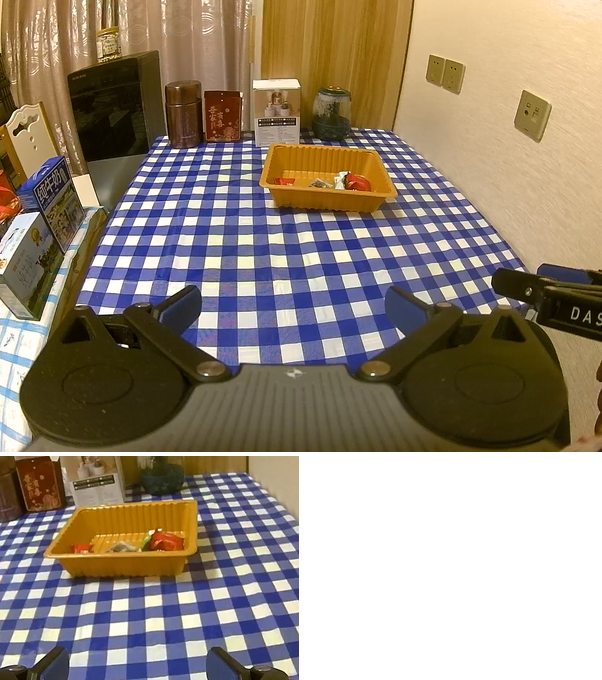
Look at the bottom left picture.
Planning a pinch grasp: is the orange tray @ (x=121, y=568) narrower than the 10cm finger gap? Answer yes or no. no
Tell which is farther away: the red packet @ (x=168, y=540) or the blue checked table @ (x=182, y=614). the red packet
